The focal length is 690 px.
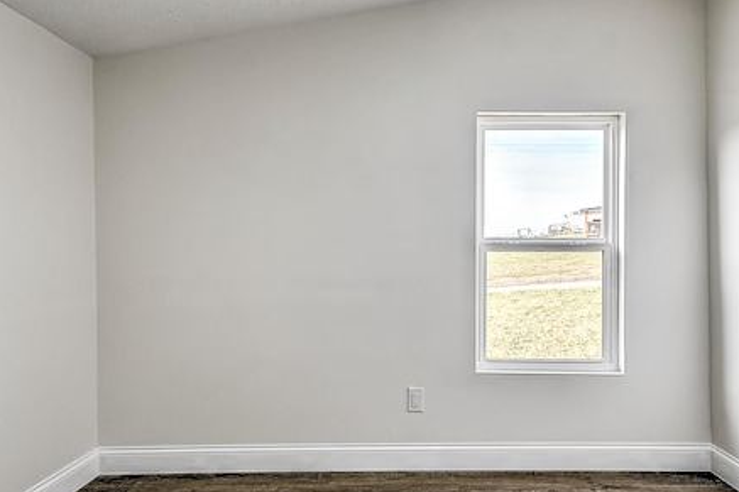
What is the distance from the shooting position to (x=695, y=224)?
3537mm

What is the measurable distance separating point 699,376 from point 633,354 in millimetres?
361

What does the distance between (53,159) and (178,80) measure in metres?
0.76

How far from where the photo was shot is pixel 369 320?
11.9 ft

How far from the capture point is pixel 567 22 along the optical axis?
359cm

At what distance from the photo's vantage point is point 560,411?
3.58 m

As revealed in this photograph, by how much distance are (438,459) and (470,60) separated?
210 cm

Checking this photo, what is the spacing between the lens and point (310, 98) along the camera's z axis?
11.9ft

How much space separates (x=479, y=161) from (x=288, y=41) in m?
1.19

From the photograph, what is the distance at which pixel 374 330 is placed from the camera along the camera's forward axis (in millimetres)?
3634

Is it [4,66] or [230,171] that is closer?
[4,66]

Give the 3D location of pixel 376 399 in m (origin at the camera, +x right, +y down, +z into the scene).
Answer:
(0.04, 0.81, 3.63)

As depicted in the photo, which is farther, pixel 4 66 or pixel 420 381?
pixel 420 381

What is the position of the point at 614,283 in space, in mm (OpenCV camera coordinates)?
(1312, 199, 3630)

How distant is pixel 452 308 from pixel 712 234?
1.40m

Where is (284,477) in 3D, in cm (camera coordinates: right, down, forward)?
(-43, 119, 355)

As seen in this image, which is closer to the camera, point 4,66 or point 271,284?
point 4,66

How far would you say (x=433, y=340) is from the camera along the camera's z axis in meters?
3.62

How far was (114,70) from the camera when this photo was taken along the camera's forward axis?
366 centimetres

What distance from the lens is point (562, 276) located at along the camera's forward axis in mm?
3657

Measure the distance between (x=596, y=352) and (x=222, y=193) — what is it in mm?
2158
